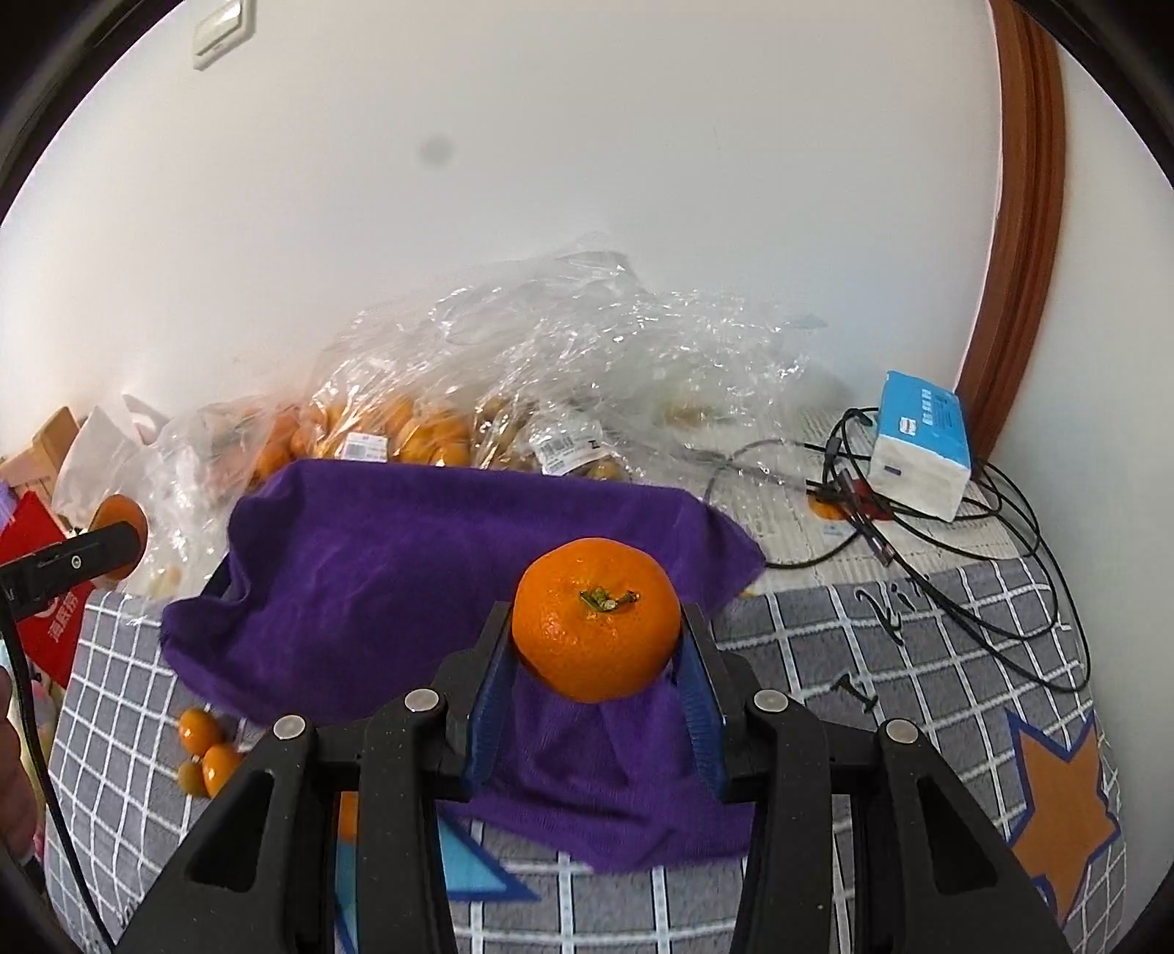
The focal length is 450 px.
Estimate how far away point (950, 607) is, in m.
0.24
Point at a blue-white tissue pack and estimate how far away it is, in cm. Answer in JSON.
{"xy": [921, 445], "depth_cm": 28.3}
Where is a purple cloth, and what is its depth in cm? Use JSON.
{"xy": [412, 558], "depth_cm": 29.3}
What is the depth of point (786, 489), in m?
0.33
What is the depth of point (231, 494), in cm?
30.2
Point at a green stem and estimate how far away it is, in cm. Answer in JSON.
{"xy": [598, 599], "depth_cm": 10.1}
